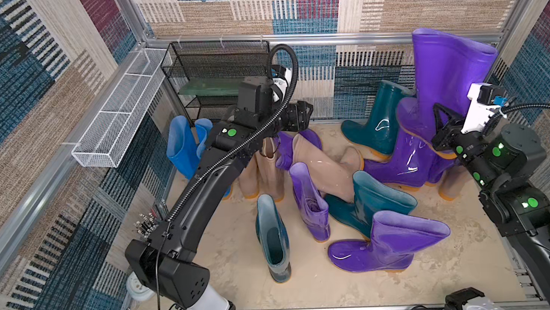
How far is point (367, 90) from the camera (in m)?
1.162
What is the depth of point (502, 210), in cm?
45.3
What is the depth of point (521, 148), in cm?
42.7
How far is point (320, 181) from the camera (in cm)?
86.6
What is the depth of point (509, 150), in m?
0.432
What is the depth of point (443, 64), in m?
0.550
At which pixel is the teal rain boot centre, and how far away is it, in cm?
(372, 195), 71.2 cm
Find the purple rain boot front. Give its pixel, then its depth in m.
(409, 230), 0.637 m
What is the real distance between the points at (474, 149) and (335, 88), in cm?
70.7
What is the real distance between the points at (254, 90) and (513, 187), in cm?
47.3
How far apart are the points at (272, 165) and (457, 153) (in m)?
0.467
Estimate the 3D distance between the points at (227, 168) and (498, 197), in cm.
44.8
